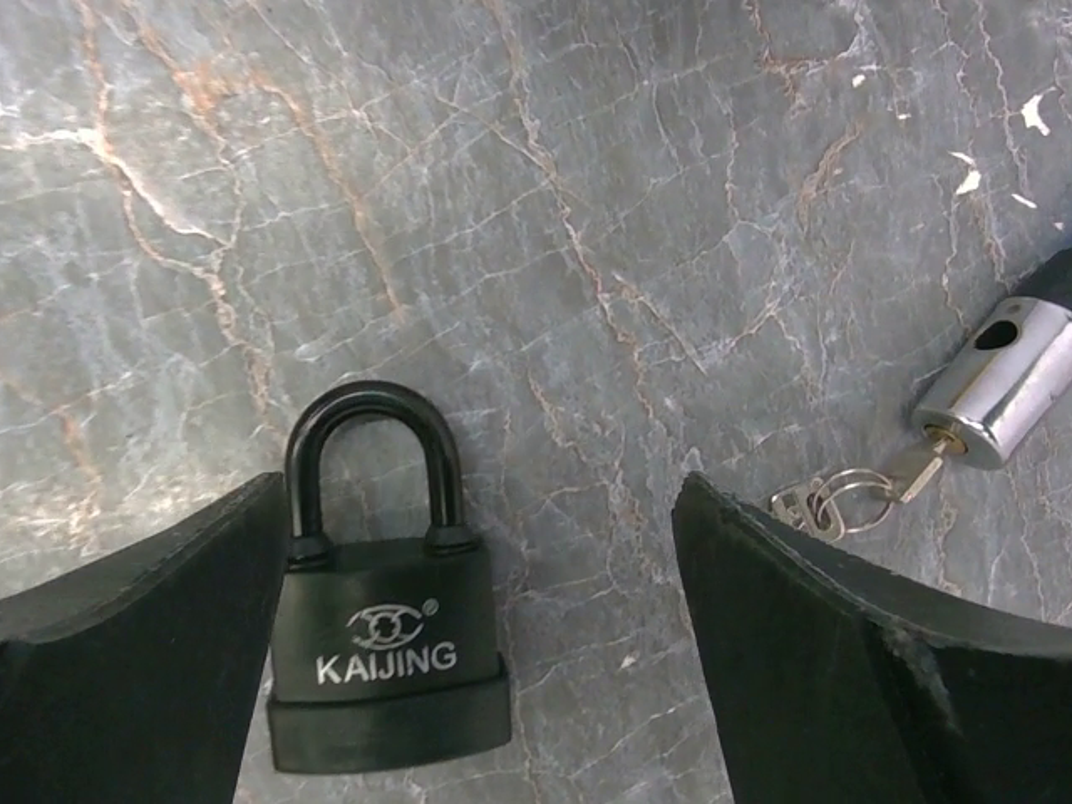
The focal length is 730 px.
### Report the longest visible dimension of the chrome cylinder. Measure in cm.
~4.2 centimeters.

